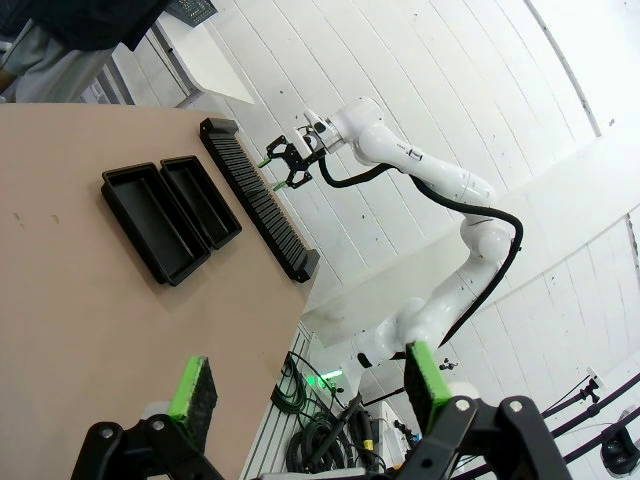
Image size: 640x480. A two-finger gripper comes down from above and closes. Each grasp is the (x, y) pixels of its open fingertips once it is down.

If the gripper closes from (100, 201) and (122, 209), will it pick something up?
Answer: Yes

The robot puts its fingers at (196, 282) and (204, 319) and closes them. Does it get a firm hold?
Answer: No

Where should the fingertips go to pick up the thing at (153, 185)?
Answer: [[173, 258], [184, 296]]

